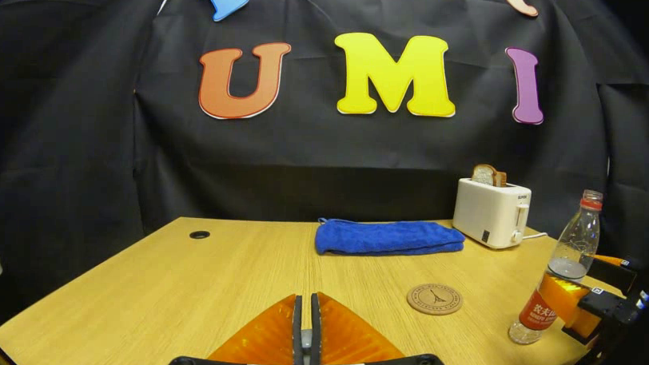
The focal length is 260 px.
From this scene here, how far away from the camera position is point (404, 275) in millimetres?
411

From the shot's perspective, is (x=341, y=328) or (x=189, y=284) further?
(x=189, y=284)

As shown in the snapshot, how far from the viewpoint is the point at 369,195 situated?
68.7 centimetres

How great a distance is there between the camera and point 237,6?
2.296 feet

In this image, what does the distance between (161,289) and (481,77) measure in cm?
98.0

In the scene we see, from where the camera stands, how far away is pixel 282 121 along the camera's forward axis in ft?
2.250

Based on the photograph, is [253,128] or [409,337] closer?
[409,337]

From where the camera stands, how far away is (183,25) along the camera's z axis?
27.14 inches

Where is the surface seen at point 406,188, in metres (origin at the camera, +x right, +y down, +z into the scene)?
(0.226, 0.016, 0.677)

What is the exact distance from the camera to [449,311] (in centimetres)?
28.2

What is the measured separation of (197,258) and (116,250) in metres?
0.474

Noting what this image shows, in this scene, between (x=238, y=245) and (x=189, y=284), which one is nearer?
(x=189, y=284)

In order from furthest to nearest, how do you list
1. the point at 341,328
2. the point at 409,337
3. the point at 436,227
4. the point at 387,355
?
1. the point at 436,227
2. the point at 409,337
3. the point at 341,328
4. the point at 387,355

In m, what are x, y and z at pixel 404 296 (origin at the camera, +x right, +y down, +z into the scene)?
(0.126, 0.197, 0.342)

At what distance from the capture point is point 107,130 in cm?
59.0

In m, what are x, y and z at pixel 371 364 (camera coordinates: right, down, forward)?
(0.018, 0.072, 0.067)

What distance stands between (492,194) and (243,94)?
728 millimetres

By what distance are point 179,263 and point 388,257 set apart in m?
0.420

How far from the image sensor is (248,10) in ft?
2.288

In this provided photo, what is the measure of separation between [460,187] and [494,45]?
59.3cm

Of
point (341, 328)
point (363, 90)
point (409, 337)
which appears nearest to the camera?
point (341, 328)

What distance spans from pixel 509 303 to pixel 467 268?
139mm

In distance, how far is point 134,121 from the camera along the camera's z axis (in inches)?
27.04
